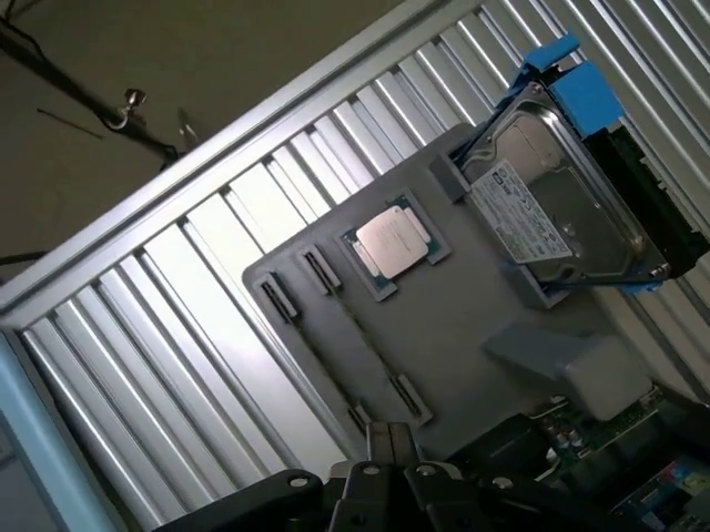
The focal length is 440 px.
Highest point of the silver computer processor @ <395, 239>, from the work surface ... 2.4cm
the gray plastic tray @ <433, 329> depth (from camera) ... 31.9cm
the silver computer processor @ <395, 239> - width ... 4.7cm
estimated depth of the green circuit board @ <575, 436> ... 25.2cm
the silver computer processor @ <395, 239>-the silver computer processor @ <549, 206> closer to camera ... The silver computer processor @ <549, 206>
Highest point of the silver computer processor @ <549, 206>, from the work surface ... 15.6cm
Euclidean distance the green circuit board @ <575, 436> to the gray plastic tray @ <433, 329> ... 11.1cm
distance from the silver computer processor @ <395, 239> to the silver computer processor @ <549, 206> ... 11.5cm
